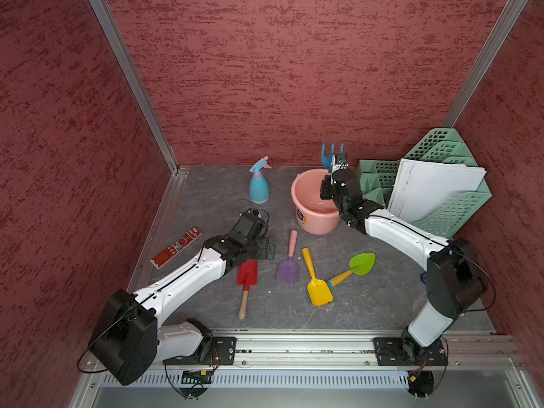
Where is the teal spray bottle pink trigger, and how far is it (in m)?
(259, 188), 1.068 m
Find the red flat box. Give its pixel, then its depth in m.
(160, 260), 0.919 m
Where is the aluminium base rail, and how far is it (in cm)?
(235, 369), 73.3 cm
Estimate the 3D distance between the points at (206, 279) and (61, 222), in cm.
41.9
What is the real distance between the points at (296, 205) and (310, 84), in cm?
44.7
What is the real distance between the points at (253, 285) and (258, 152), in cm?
59.7
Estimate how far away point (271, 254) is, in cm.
77.2
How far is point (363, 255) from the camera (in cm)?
94.3
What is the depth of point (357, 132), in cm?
111.9
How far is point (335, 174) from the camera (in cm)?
69.2
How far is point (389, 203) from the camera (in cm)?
95.6
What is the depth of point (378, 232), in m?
0.605
